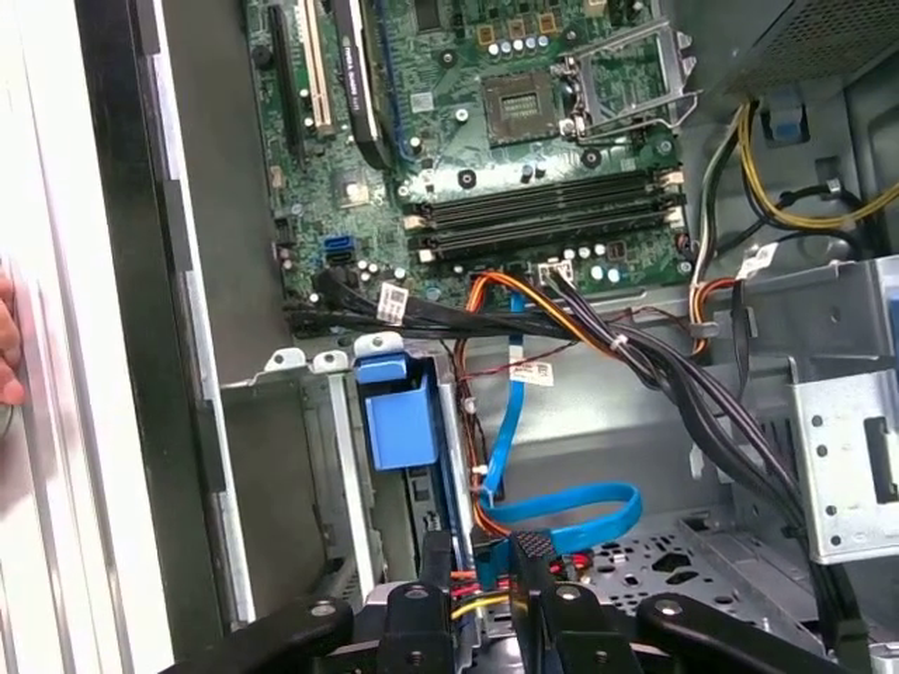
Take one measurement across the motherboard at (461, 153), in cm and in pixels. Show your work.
Actual size ≈ 25.1 cm
Opposite edges: (264, 153), (677, 153)
Apparent size = 677 - 264 = 413 px
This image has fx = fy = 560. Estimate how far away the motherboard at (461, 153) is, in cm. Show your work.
Distance from the camera = focal length * actual size / apparent size = 560 * 25.1 / 413 = 34.0 cm
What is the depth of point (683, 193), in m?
0.315
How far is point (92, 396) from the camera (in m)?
0.370
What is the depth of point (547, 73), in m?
0.333
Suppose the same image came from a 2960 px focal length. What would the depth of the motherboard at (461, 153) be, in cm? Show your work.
Distance from the camera = focal length * actual size / apparent size = 2960 * 25.1 / 413 = 179.9 cm
